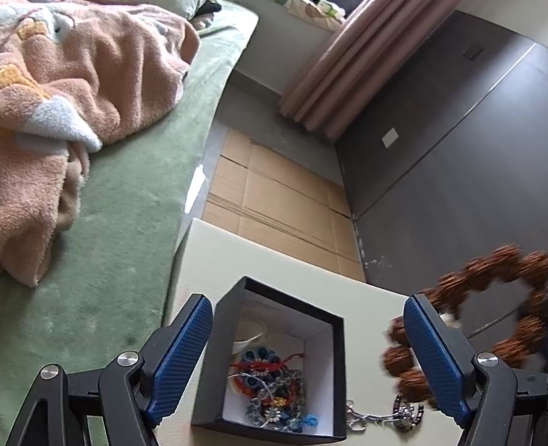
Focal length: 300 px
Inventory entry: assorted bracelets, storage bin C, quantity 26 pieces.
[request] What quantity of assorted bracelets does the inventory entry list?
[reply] The entry lists 26 pieces.
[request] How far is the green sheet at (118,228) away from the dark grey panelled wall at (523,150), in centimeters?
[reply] 103.6
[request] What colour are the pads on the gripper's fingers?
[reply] Blue
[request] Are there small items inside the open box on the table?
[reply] Yes, there are.
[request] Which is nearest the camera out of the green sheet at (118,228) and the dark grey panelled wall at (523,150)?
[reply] green sheet
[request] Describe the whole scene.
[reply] A gripper with two fingers reaches over a pale table holding an open dark box of small colourful trinkets. To the left is a bed with a green sheet and a fluffy pink blanket, while dark panels and a pink curtain are visible behind. A blurry reddish-brown twisted object hangs at the right.
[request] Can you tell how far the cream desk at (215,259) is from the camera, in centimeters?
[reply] 29.8
